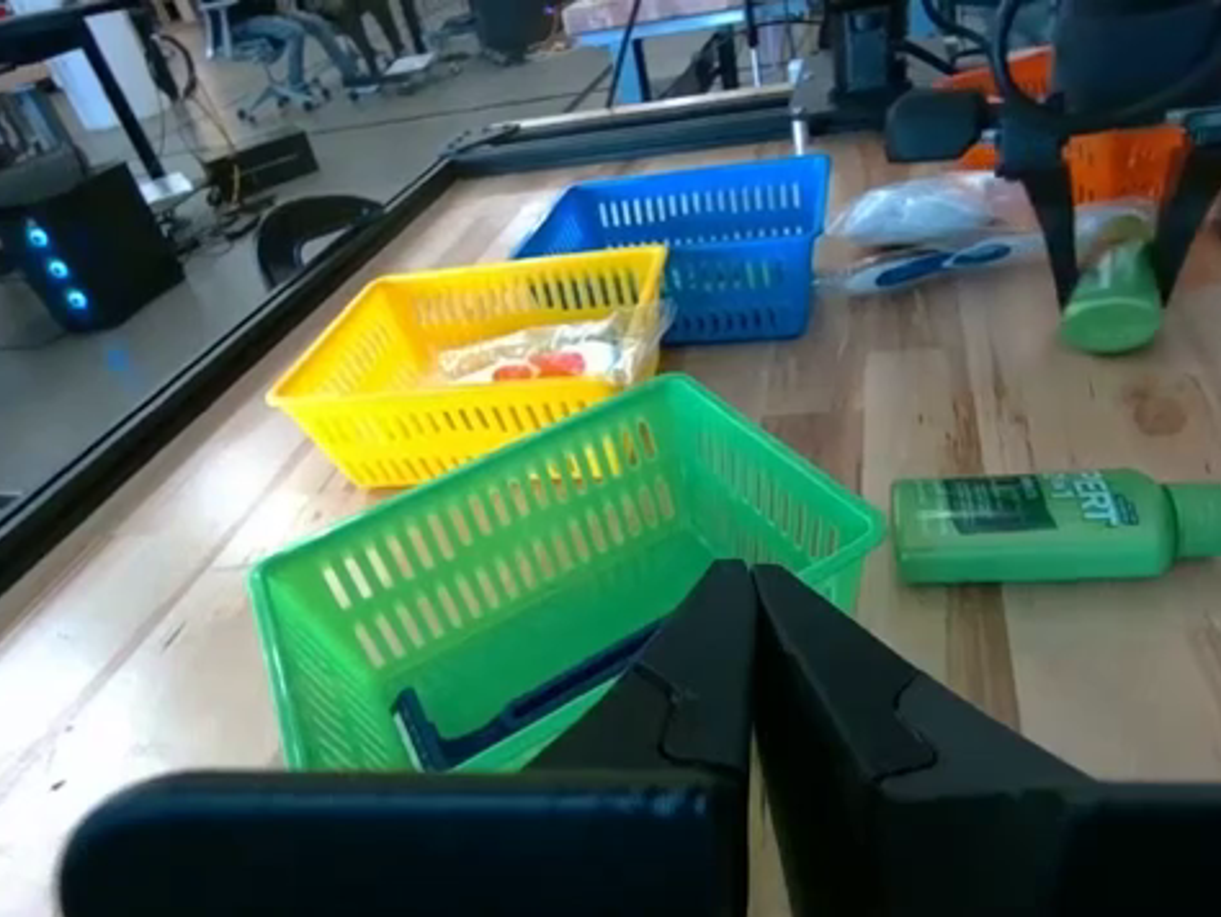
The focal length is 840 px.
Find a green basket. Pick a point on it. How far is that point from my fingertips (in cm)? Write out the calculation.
Where the fingertips would meet: pixel (747, 619), depth: about 11.0 cm
Green basket: pixel (454, 596), depth: about 28.3 cm
Forward = object depth - fingertip depth = 28.3 - 11.0 = 17.3 cm
Right of the fingertips: about -8.3 cm
Down from the fingertips: about 2.3 cm
Distance = sqrt(forward^2 + right^2 + down^2) = sqrt(17.3^2 + (-8.3)^2 + 2.3^2) = 19.3 cm
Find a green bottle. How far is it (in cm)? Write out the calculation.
Location: (1090, 524)
Edge pixels: (1061, 474), (1065, 577)
Apparent size = sqrt((1065 - 1061)^2 + (577 - 474)^2) = 103 px
True size: about 3.3 cm
Depth = focal length * true size / apparent size = 840 * 3.3 / 103 = 26.9 cm
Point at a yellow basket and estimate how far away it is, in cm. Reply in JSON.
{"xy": [397, 428], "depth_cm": 34.8}
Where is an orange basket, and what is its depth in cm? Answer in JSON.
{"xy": [1124, 158], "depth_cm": 43.8}
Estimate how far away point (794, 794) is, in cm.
7.9
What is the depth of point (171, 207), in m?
3.60
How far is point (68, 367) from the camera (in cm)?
286.1
